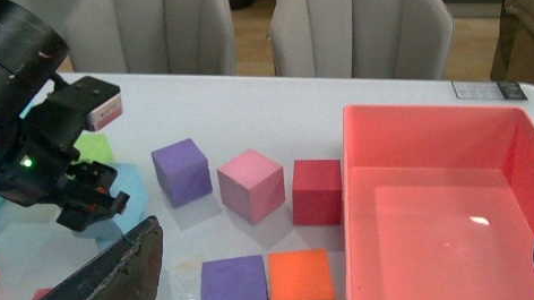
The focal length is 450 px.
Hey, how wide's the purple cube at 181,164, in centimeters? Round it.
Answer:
7
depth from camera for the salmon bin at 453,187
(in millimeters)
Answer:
635
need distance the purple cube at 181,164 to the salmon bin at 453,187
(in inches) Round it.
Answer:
15
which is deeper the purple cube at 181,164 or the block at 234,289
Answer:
purple cube
